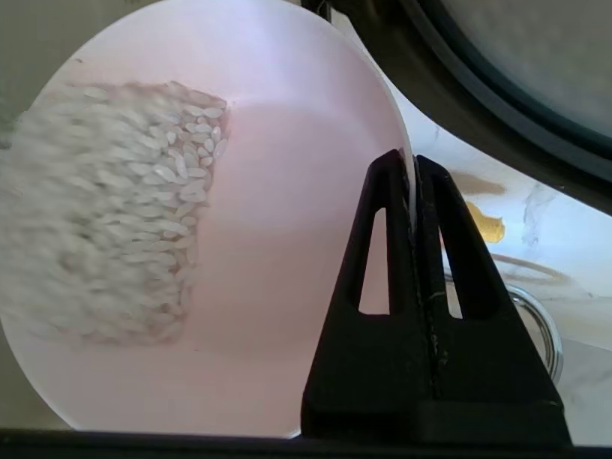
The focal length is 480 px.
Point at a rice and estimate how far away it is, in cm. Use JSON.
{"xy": [105, 178], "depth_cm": 16.6}
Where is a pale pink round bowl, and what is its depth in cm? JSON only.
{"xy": [235, 43], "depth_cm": 16.0}
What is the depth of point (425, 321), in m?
0.085
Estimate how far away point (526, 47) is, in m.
0.191
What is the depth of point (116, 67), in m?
0.161
